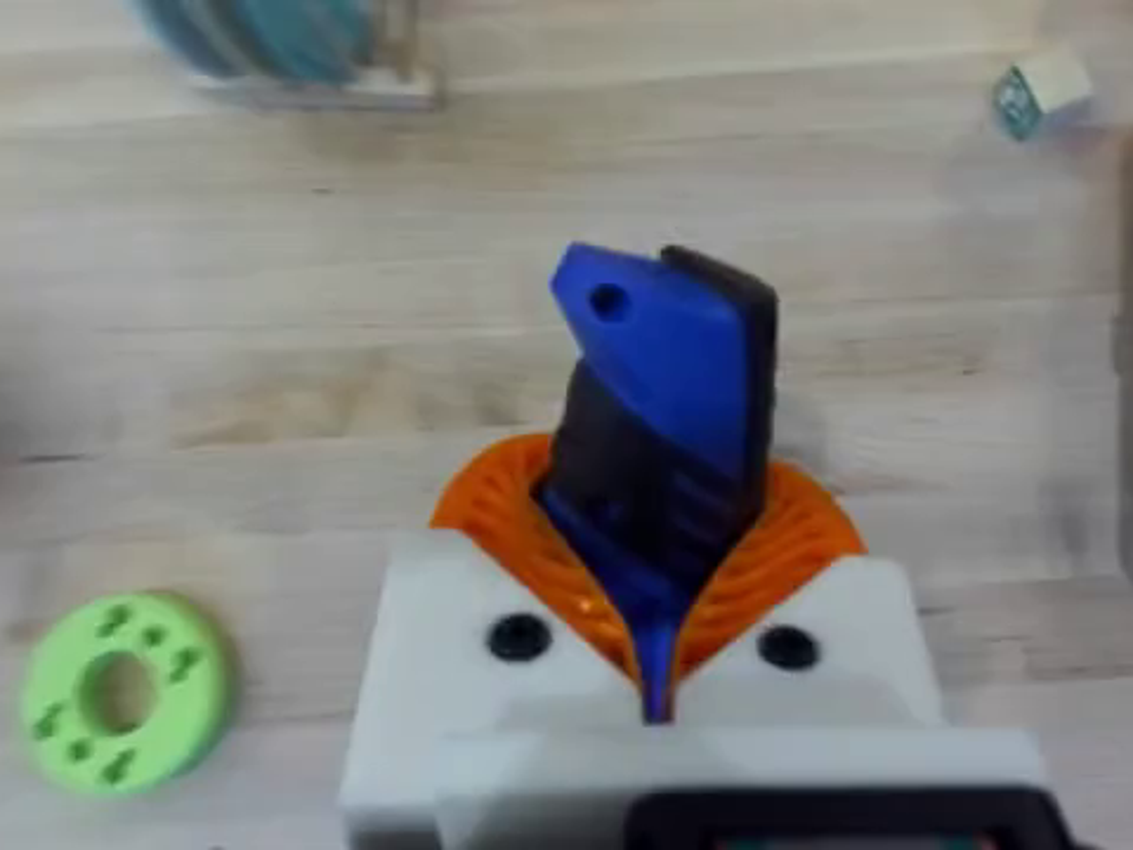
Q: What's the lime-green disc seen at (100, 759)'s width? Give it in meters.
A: About 0.092 meters
